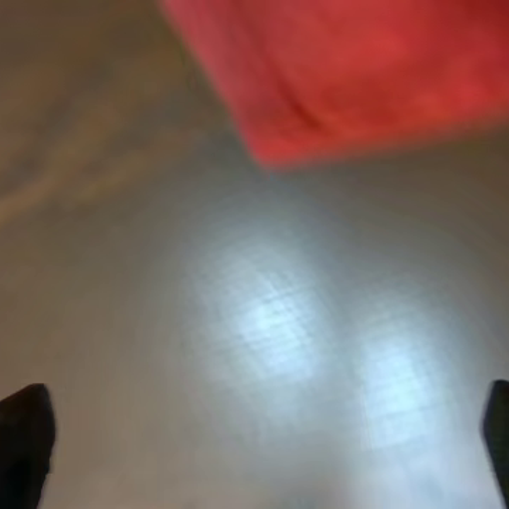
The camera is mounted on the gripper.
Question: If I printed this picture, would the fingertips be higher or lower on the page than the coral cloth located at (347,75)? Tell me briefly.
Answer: In the picture, the fingertips appear lower than the coral cloth located at (347,75).

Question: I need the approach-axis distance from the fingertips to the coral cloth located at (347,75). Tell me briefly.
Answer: 0.090 m ahead.

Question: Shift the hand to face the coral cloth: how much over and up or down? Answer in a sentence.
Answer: Move 0.026 m right and 0.061 m up.

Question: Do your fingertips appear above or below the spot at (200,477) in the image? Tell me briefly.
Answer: The fingertips appear above the spot at (200,477) in the image.

